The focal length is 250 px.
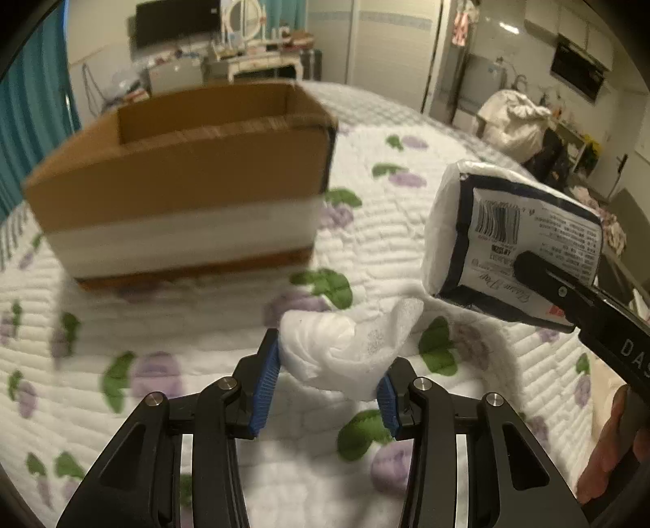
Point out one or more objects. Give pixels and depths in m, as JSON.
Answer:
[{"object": "crumpled white tissue wad", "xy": [345, 349], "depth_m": 0.097}, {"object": "open cardboard box", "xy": [183, 178], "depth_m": 0.108}, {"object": "pack", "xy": [512, 243], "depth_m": 0.111}]

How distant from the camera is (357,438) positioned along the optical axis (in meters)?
0.120

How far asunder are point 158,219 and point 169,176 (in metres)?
0.030

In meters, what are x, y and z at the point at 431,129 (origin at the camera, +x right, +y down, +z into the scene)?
(0.203, -0.268, 0.379)

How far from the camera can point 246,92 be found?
0.218 meters

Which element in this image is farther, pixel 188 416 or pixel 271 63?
pixel 271 63

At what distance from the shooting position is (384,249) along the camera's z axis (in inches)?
8.34

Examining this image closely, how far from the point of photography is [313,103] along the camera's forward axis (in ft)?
0.589

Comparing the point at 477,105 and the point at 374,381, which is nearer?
the point at 374,381

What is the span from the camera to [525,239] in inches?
4.15

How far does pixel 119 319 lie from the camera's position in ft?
0.489

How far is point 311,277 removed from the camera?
0.191 metres

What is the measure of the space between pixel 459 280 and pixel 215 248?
0.154m

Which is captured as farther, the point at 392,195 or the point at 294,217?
the point at 392,195

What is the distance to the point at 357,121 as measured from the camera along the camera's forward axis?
37.7 cm

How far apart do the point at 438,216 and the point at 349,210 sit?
119 millimetres

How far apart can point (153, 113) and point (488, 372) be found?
40.8 cm

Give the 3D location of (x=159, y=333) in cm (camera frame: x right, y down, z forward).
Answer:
(-11.7, 4.3, 15.0)
